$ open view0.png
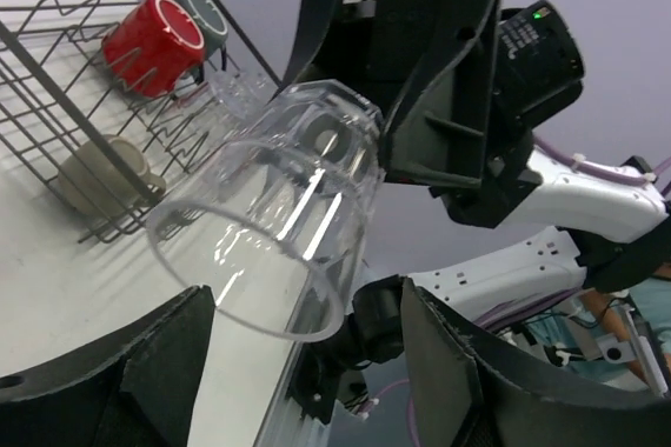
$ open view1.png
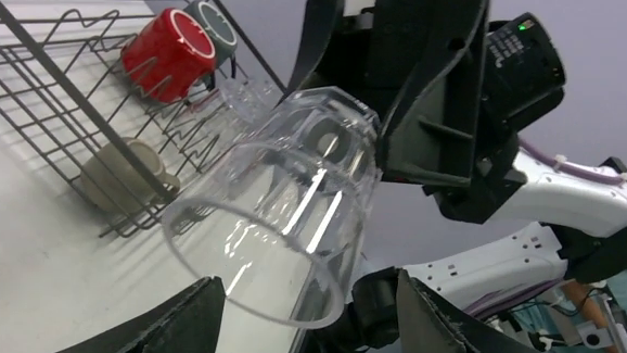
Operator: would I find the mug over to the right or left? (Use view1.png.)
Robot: Left.
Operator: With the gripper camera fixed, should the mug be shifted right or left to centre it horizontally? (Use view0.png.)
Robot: Right.
